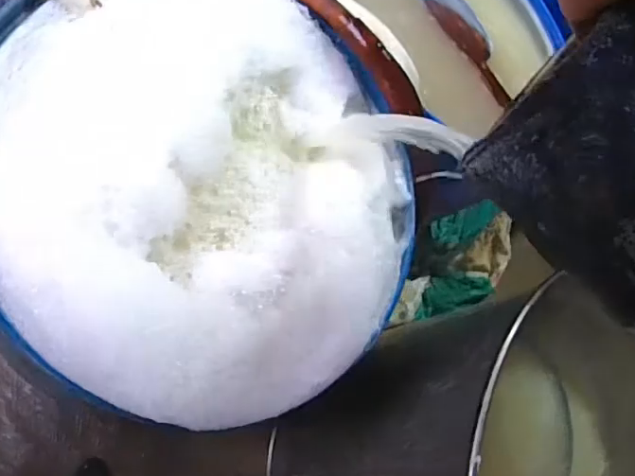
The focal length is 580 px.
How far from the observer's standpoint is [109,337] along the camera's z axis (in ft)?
1.565

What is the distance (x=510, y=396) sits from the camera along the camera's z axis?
119.6 cm

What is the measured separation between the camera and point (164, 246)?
1.793ft

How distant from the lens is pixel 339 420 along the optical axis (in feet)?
3.846

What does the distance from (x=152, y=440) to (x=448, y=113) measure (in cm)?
106.0

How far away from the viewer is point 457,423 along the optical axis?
0.865m

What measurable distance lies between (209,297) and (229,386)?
87 millimetres

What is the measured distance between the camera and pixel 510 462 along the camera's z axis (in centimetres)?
111.3

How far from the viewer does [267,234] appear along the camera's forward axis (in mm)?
623

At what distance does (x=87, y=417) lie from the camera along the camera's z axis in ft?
4.229

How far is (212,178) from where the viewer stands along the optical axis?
0.605 m

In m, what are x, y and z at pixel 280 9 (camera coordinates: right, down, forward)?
(-0.034, -0.287, 0.693)

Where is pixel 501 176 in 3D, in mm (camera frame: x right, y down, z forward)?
(135, -44, 402)

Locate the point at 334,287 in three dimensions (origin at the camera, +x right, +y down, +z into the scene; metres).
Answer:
(0.019, 0.053, 0.630)
